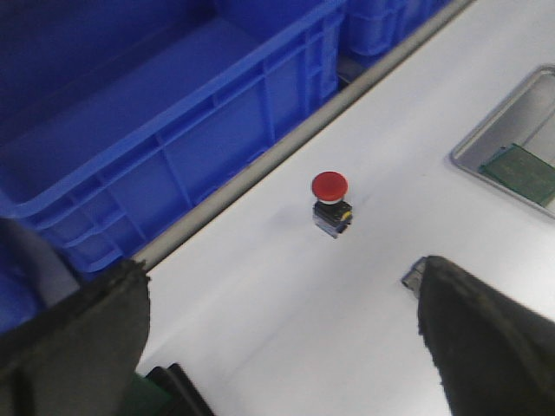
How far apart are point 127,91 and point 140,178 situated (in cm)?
25.3

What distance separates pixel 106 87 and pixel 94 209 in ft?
0.963

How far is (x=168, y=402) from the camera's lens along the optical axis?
37.2cm

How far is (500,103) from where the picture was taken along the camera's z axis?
1.844ft

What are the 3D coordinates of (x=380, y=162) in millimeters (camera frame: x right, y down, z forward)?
(130, -33, 542)

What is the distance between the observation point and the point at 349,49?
2.027ft

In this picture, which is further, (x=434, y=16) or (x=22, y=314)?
(x=434, y=16)

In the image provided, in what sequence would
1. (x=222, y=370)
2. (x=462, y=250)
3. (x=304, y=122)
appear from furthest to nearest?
(x=304, y=122) > (x=462, y=250) > (x=222, y=370)

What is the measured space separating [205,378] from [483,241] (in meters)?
0.318

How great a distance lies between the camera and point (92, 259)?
443 millimetres

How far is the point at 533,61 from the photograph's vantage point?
2.017ft

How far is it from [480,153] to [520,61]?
19.8cm

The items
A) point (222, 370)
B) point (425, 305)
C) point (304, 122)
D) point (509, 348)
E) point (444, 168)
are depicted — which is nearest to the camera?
point (509, 348)

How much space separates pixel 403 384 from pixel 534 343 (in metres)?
0.351

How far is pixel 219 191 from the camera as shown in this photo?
509 millimetres

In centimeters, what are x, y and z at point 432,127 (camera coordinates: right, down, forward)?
(20.4, -8.1, 56.5)

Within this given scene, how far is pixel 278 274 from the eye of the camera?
467mm

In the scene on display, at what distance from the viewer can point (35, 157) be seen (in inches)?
21.90

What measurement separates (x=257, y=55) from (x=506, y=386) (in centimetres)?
38.4

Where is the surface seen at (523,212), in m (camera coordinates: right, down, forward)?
(0.268, 0.026, 0.468)

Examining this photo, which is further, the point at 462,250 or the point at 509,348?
the point at 462,250

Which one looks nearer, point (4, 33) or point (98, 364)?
point (98, 364)

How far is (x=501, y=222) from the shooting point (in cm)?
46.6
